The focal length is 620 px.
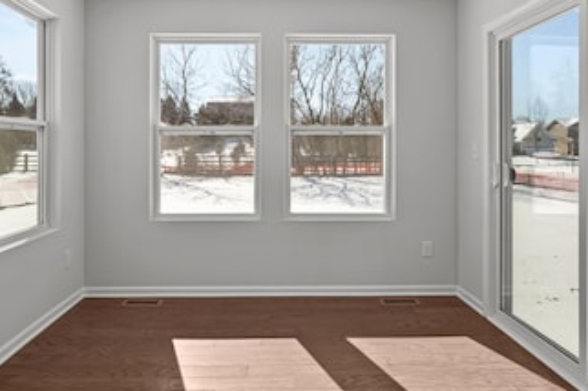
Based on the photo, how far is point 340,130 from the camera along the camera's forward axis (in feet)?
17.2

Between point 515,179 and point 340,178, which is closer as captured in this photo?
point 515,179

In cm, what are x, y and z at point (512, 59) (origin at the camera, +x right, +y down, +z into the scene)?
(153, -96, 434)

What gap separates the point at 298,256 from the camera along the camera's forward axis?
5.30 m

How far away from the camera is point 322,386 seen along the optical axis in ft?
11.1

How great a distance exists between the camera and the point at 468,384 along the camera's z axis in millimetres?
3441

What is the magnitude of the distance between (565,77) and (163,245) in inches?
131

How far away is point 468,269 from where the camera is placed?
5095 mm

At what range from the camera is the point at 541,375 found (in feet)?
11.8

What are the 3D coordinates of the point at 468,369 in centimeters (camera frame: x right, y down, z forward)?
(99, 99, 365)

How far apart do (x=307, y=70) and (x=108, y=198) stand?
6.58 feet

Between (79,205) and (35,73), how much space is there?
1179mm

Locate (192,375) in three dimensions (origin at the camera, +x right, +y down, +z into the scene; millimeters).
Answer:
(-571, 1001, 3525)

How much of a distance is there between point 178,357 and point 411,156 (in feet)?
8.52

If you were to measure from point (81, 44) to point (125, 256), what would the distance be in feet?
5.92

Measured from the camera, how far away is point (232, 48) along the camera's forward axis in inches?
204

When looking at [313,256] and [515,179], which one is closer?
[515,179]

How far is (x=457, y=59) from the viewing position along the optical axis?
5.18m

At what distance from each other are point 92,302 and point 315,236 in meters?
1.90

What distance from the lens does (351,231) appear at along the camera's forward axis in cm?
529

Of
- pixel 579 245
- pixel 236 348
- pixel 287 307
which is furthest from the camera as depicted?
pixel 287 307

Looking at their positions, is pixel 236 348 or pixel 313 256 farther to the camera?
pixel 313 256

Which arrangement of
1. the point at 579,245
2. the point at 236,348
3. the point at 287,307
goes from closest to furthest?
the point at 579,245 < the point at 236,348 < the point at 287,307
